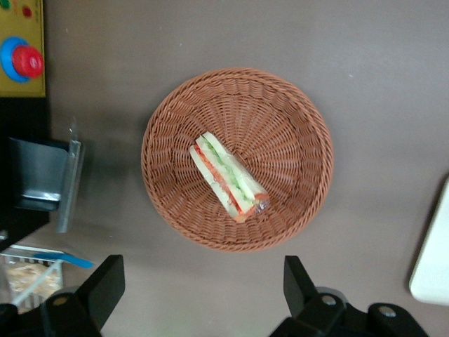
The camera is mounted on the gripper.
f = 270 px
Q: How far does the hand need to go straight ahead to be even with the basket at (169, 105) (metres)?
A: approximately 0.256 metres
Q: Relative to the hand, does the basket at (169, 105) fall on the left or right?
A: left
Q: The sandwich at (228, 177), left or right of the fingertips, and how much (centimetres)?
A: 1.6 centimetres right
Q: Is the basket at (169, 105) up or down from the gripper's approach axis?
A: up
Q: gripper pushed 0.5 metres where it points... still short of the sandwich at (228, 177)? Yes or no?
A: no
